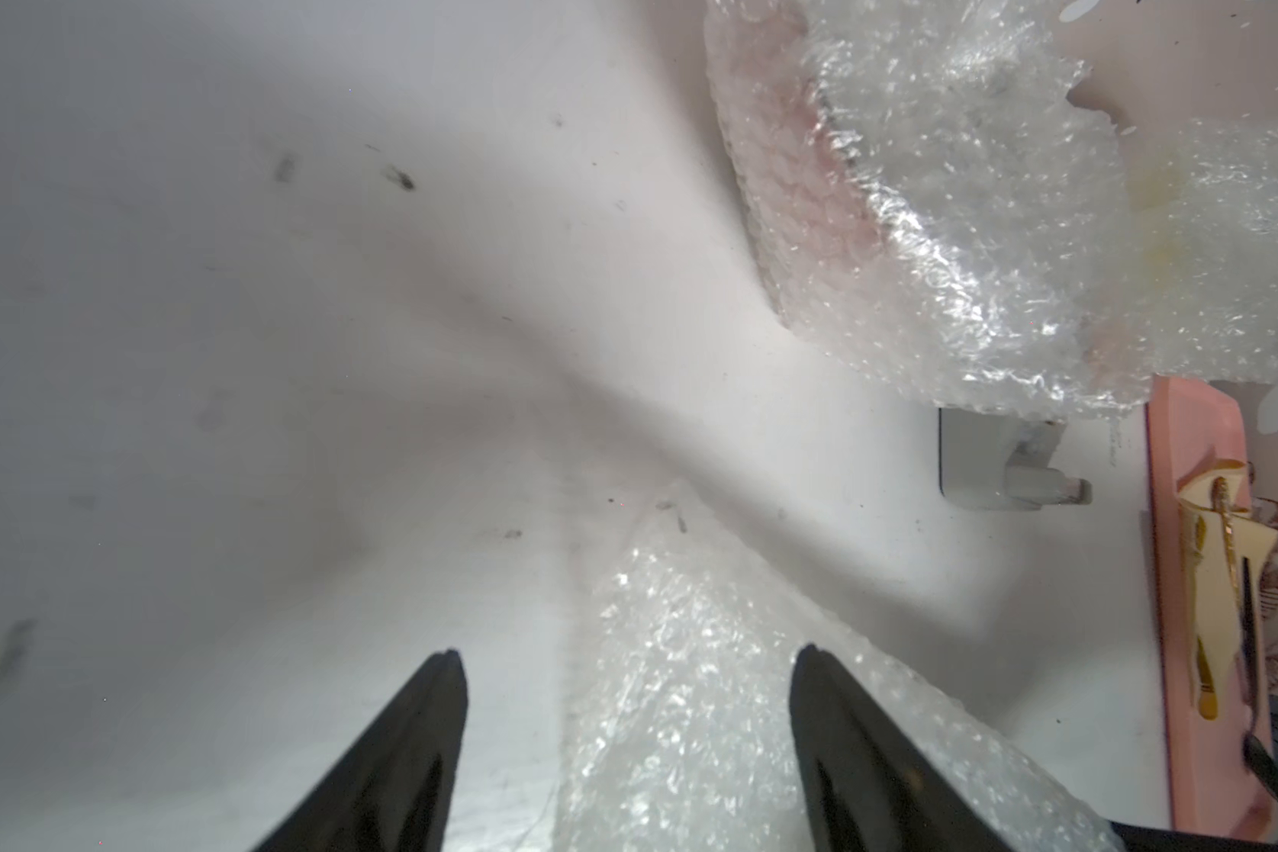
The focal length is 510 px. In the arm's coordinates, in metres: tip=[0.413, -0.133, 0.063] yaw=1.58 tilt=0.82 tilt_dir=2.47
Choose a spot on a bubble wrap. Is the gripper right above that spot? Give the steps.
Bubble wrap: at (684, 764)
Where the gripper would land: (527, 613)
Gap right in the picture ≈ 0.050 m
Gap up in the picture ≈ -0.046 m
Picture right, in the arm's axes = (cos(yaw), sin(yaw)) = (cos(1.58), sin(1.58)) = (-0.009, 1.000)
Picture up, in the arm's axes = (-sin(yaw), cos(yaw)) = (-1.000, -0.009)
Move = gap right * picture right + gap up * picture up = 0.050 * (-0.009, 1.000) + (-0.046) * (-1.000, -0.009) = (0.046, 0.050) m
New position = tip + move = (0.413, -0.133) + (0.046, 0.050) = (0.459, -0.083) m
Distance to move = sqrt(0.046^2 + 0.050^2) = 0.068 m
Lined up (within 0.02 m)? 0.068 >= 0.02, so no
